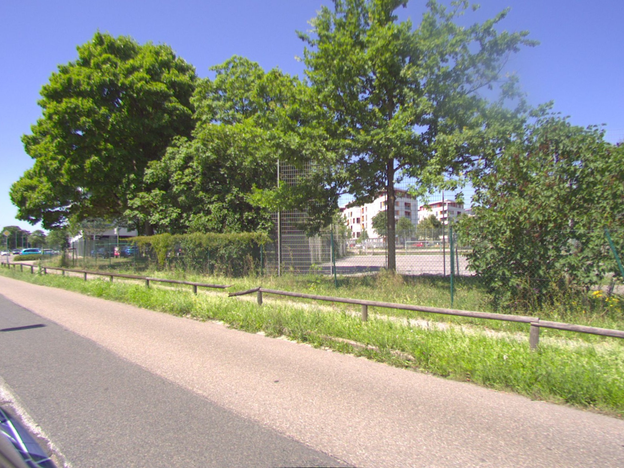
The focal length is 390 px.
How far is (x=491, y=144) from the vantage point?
36.3 ft

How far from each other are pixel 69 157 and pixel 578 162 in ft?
80.8

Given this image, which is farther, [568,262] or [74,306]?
[74,306]

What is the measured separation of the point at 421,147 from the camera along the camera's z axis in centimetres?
1282

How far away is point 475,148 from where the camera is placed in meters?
13.1

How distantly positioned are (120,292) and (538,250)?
33.3ft

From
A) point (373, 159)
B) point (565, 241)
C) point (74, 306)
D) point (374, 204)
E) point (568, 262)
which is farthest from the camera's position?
point (374, 204)

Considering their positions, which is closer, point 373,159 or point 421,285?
point 421,285

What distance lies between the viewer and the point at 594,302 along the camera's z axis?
25.5ft

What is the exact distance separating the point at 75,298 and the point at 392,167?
10.7 metres

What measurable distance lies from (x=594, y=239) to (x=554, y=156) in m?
1.73

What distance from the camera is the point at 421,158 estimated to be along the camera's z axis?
1328 cm

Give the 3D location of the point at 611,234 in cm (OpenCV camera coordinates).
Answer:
(541, 1, 692)

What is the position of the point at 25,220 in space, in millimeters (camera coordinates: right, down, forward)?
(-19558, -932, 27053)

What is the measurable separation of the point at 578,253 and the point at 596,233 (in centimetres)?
116

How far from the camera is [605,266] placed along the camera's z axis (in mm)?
6664

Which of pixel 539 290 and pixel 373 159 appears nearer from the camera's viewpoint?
pixel 539 290

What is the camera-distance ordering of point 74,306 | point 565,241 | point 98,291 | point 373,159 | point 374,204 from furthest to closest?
point 374,204 → point 373,159 → point 98,291 → point 74,306 → point 565,241

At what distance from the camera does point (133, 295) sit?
398 inches

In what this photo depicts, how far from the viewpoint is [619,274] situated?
7118 mm

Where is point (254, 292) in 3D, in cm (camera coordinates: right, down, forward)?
(-163, 163, 1113)

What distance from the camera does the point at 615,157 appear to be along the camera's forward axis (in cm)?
748

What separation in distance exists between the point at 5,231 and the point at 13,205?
10186 millimetres
